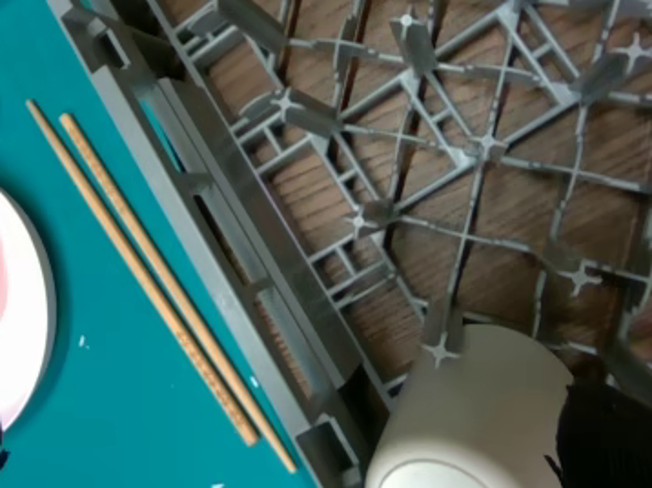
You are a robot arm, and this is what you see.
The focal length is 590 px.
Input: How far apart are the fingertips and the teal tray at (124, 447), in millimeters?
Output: 292
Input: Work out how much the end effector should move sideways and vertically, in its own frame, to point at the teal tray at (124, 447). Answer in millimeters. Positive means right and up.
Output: [-90, -211]
